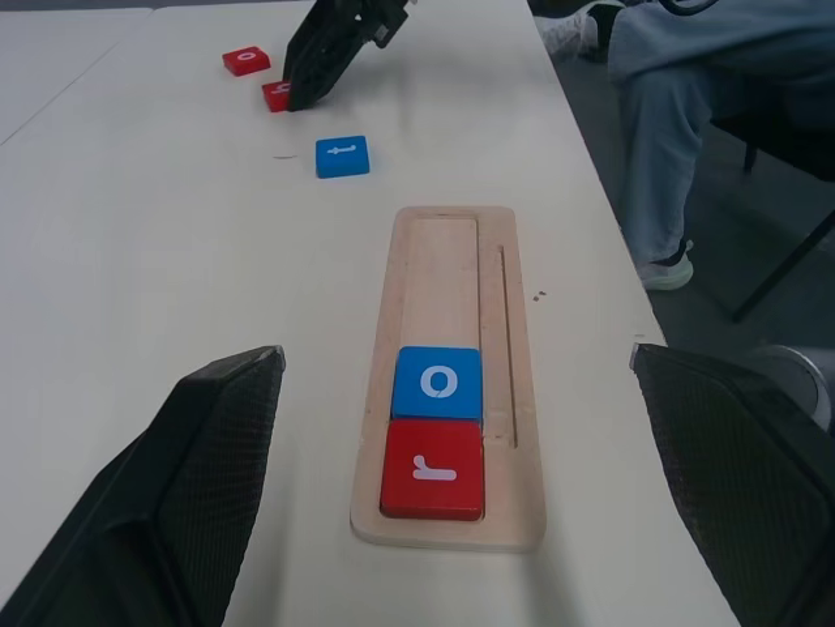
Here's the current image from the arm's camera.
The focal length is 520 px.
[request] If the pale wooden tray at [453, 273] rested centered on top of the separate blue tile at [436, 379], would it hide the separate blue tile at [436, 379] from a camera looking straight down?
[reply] yes
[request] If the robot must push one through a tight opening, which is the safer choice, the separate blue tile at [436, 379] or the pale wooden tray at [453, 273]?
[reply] the separate blue tile
